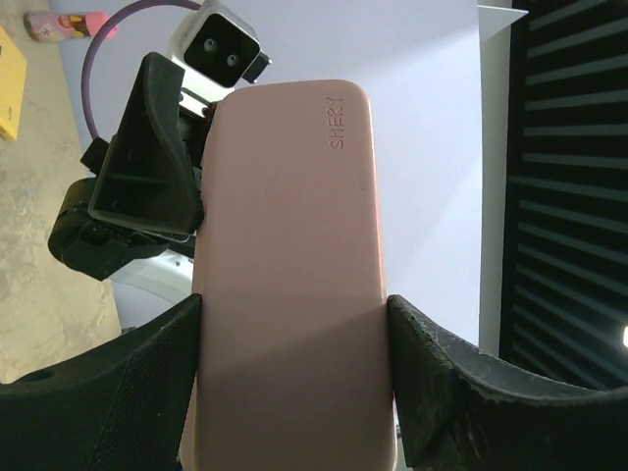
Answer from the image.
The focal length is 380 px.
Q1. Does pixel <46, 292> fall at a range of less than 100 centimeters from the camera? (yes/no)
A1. Yes

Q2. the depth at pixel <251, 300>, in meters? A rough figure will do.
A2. Approximately 0.13 meters

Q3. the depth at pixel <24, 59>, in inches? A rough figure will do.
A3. Approximately 23 inches

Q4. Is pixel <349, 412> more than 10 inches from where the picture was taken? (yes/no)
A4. No

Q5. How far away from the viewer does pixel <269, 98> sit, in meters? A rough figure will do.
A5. Approximately 0.15 meters

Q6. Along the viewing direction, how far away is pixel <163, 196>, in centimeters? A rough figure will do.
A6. Approximately 18 centimeters

